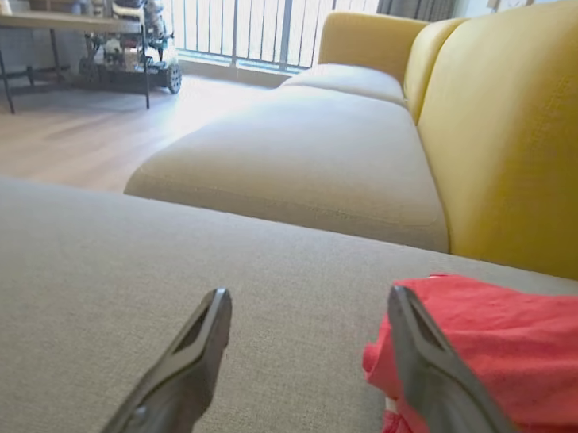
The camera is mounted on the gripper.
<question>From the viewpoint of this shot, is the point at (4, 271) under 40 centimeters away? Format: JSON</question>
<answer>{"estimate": true}</answer>
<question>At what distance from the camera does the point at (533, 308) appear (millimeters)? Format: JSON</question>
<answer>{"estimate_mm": 226}</answer>
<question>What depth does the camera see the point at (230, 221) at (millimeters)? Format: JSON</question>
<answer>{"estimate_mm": 433}</answer>
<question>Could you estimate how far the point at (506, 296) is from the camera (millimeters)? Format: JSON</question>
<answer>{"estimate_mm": 251}</answer>
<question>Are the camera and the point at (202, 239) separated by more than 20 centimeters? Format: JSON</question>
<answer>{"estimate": true}</answer>
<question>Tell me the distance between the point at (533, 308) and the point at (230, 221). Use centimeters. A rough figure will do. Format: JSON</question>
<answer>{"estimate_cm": 30}</answer>
